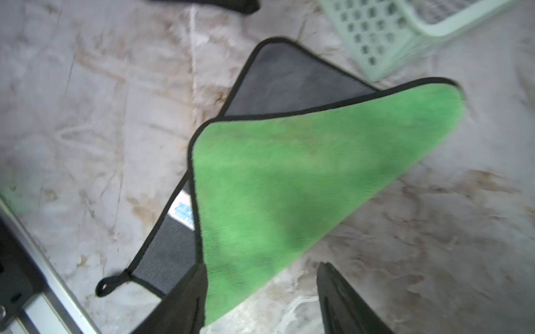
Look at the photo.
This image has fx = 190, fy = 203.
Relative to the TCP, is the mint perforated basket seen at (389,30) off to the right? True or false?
true

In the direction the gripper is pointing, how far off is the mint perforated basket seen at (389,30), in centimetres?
Ignoring sideways offset, the mint perforated basket seen at (389,30) is ahead of the fingertips along the tool axis by 14.0cm.

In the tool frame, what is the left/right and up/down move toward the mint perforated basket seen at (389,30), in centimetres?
The alignment correction needed for the mint perforated basket seen at (389,30) in gripper coordinates is 11.2cm right and 11.4cm up.

